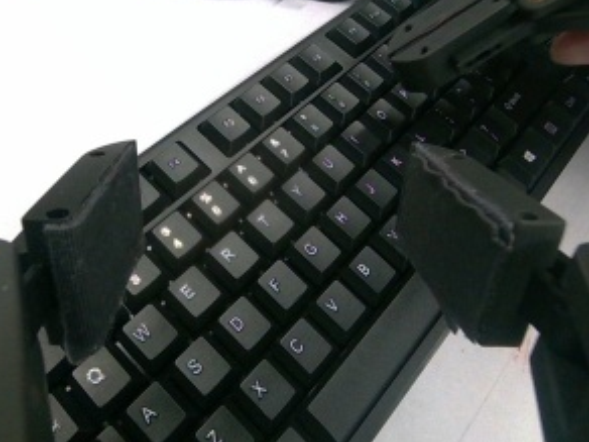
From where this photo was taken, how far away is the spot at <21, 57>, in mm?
It's 191 mm away.

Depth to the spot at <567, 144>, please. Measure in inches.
Around 8.6 in.

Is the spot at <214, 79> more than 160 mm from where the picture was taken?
yes

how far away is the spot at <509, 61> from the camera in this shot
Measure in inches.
9.1 in.

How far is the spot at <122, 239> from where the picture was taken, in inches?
It's roughly 3.8 in from the lens.

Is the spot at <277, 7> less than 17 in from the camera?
yes

